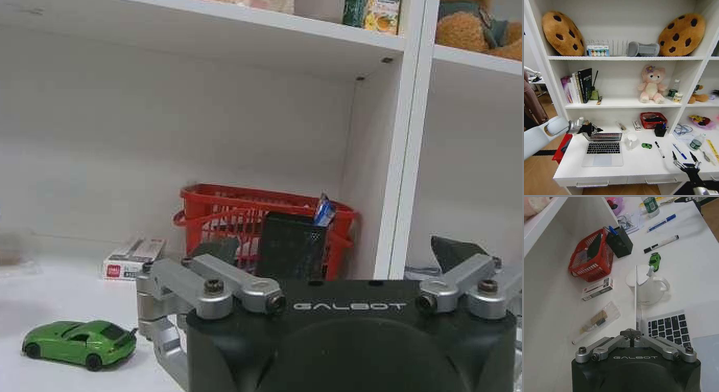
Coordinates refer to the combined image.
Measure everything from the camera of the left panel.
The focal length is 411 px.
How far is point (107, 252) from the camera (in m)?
0.618
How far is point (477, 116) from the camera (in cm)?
78.4
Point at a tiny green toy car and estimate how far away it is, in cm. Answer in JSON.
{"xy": [81, 343], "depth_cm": 30.7}
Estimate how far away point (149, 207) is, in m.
0.686
